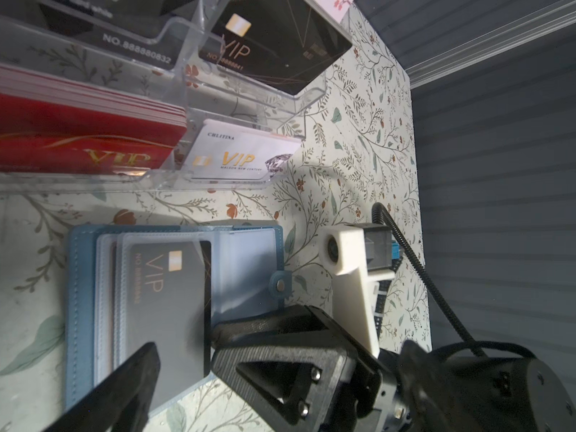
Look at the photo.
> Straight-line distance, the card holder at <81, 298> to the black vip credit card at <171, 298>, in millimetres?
44 millimetres
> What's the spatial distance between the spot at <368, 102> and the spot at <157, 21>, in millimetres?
401 millimetres
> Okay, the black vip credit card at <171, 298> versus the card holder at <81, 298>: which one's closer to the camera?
The card holder
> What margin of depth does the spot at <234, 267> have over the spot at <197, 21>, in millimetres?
77 millimetres
